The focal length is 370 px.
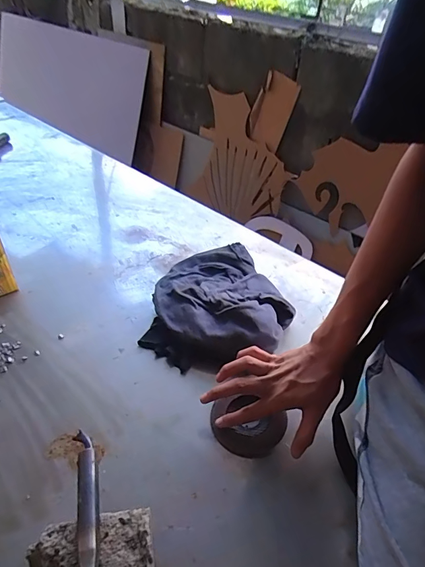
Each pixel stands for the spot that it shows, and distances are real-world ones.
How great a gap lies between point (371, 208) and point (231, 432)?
43.57 inches

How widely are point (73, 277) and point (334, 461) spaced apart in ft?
1.65

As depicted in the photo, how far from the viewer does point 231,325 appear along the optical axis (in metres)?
0.51

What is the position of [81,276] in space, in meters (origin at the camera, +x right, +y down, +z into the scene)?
(-0.229, -0.010, 0.654)

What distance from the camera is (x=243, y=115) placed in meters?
1.46

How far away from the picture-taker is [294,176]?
1.42 meters

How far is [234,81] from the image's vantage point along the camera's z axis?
1.47m

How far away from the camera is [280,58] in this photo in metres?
1.29

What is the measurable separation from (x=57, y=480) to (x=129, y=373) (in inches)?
6.11

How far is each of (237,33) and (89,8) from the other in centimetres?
93.0

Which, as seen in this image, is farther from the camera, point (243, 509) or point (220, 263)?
point (220, 263)

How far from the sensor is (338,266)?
4.657 feet

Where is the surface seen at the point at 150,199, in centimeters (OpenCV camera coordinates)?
(-14.1, -19.0, 86.9)

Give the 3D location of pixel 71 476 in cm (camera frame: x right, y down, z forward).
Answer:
(-15.4, 21.1, 39.0)

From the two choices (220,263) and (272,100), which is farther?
(272,100)

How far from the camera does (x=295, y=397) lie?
414 millimetres

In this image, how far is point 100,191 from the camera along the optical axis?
890 mm

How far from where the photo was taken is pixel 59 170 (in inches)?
38.18

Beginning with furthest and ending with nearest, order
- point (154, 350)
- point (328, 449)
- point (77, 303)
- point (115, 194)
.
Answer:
point (115, 194) → point (77, 303) → point (154, 350) → point (328, 449)

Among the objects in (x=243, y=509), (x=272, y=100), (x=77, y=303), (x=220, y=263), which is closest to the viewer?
(x=243, y=509)

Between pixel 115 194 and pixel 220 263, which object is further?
pixel 115 194

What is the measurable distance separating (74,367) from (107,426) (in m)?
0.11

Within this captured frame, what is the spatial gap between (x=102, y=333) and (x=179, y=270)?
0.17 m
